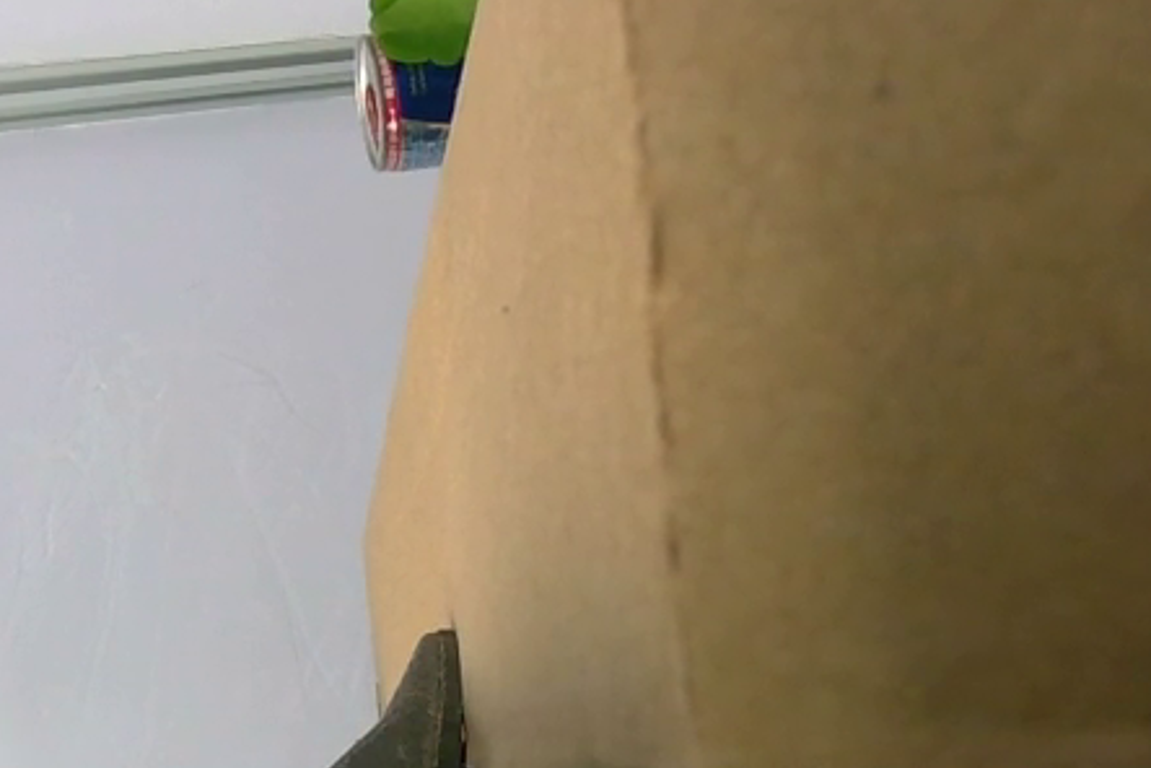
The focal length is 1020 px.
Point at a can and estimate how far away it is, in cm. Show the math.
Position in the image: (405, 97)
Edges: (388, 168), (408, 64)
Span in the image = sqrt((408 - 388)^2 + (168 - 64)^2) = 106 px
Actual span ≈ 3.9 cm
Distance = focal length * actual span / span in the image = 1020 * 3.9 / 106 = 37.5 cm
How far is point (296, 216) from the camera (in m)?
0.735
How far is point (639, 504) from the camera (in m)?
0.067
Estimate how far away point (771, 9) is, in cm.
6.2
